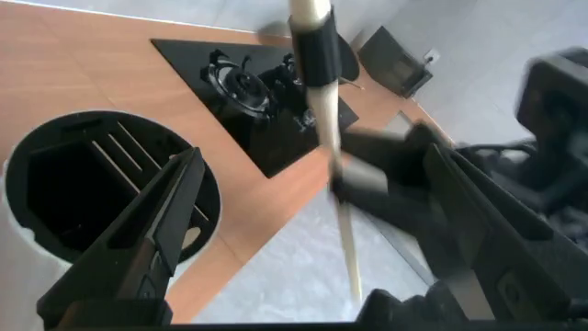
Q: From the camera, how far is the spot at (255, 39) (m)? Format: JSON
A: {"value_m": 0.96}
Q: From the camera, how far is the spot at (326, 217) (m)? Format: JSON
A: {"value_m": 1.95}
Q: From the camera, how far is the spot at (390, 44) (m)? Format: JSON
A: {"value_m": 1.58}
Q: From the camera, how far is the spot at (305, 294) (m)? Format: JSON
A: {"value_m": 1.52}
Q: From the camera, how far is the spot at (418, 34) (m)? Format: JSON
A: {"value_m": 1.77}
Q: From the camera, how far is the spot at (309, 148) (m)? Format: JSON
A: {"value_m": 0.78}
